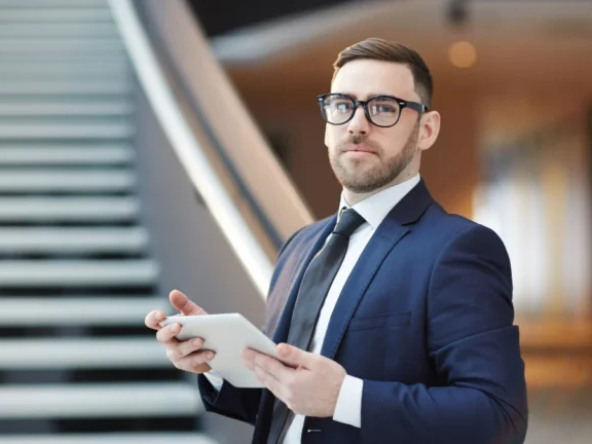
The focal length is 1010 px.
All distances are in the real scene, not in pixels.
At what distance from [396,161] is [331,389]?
0.35 meters

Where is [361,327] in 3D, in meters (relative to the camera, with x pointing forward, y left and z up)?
(1.37, -0.09, -0.14)

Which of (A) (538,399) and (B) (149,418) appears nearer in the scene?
(B) (149,418)

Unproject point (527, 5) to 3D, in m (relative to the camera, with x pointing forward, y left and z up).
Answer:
(8.46, -1.95, 1.82)

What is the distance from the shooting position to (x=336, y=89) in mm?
1435

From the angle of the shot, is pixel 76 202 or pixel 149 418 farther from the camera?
pixel 76 202

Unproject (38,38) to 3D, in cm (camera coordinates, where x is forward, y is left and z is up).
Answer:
(674, 173, 123)

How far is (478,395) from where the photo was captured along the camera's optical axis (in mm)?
1260

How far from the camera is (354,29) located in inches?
362

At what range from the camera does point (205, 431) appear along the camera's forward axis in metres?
3.51

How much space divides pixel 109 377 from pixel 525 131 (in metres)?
14.3

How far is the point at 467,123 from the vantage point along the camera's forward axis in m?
13.6

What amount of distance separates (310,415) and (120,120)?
4.49 metres

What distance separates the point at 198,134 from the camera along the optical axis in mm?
3679

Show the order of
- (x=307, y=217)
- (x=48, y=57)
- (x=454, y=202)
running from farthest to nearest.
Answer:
(x=454, y=202), (x=48, y=57), (x=307, y=217)

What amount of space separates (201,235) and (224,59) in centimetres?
771

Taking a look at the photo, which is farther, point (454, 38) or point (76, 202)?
point (454, 38)

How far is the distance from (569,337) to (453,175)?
8.61 feet

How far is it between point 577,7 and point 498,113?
21.3 feet

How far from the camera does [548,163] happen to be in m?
17.1

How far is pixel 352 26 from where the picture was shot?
8.99 meters

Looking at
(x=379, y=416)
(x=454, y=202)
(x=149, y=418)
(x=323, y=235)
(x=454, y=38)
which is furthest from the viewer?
(x=454, y=202)

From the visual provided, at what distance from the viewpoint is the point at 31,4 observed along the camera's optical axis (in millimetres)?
7268
